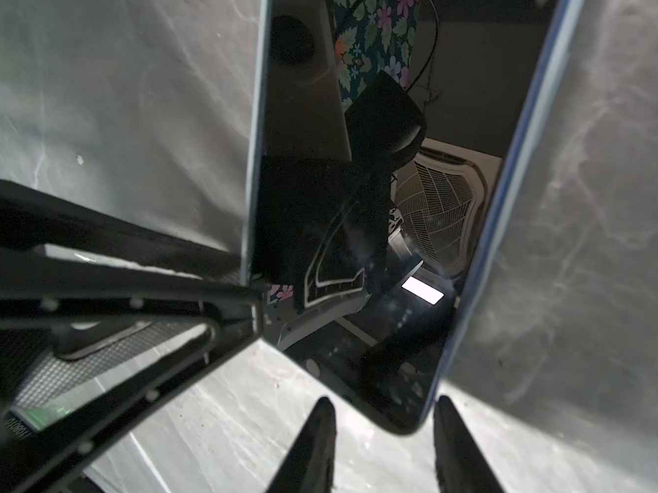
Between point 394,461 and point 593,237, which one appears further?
point 394,461

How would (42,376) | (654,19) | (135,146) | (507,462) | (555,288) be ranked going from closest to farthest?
(654,19)
(555,288)
(507,462)
(42,376)
(135,146)

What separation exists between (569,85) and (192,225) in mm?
137

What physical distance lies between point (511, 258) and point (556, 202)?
1.7cm

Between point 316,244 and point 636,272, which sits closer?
point 636,272

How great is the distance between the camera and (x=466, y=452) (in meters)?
0.070

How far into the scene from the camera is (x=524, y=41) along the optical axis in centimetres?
6.5

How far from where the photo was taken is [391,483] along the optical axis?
13.1cm

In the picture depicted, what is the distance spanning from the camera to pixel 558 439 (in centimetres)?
9.1

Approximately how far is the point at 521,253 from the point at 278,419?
4.86 inches

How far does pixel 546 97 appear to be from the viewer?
6.8 centimetres

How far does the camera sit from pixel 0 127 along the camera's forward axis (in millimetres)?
203

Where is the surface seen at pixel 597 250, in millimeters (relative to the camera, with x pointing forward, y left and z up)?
(71, -64, -1)

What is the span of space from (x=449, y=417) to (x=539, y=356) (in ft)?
0.101

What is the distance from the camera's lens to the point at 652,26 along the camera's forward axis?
54 millimetres

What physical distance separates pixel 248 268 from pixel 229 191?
0.094 feet

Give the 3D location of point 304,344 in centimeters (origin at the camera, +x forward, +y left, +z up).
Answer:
(12.6, 0.8, -3.3)

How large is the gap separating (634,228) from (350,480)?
5.29 inches

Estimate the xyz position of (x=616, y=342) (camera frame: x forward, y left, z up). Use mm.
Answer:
(75, -72, -23)

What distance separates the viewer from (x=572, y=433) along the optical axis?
88 millimetres

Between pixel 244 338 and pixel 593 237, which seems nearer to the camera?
pixel 593 237

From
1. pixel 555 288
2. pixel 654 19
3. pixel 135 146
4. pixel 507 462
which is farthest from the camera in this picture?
pixel 135 146

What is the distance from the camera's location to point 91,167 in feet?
0.560
